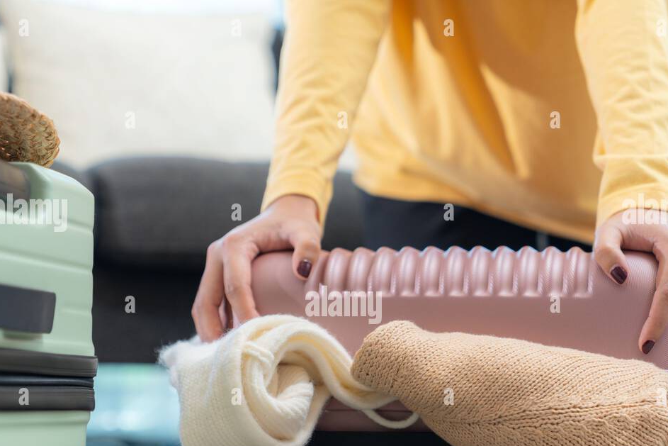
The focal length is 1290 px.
Input: Let me know the depth of the cream knit sweater at 263,388. (in cm) Roughly is fine.
Output: 93cm.
Input: Let me know the depth of the gray sofa. (in cm) Roughly is fine.
Output: 158cm.
